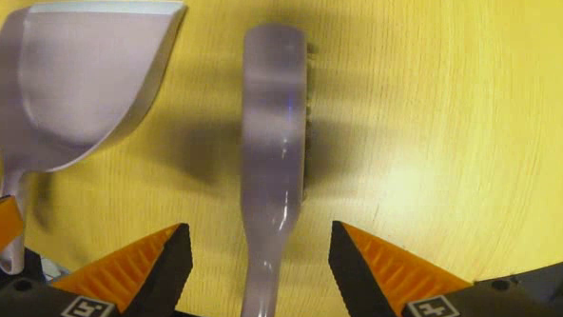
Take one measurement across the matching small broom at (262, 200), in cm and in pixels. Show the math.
Actual size ~ 3.2 cm
Opposite edges: (241, 200), (300, 202)
Apparent size = sqrt((300 - 241)**2 + (202 - 200)**2) = 59 px
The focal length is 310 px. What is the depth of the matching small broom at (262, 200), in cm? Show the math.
Depth = focal length * actual size / apparent size = 310 * 3.2 / 59 = 16.8 cm
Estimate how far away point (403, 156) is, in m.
0.19
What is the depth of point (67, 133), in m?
0.25
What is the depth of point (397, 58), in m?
0.18
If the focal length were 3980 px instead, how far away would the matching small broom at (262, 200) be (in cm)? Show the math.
Depth = focal length * actual size / apparent size = 3980 * 3.2 / 59 = 215.9 cm
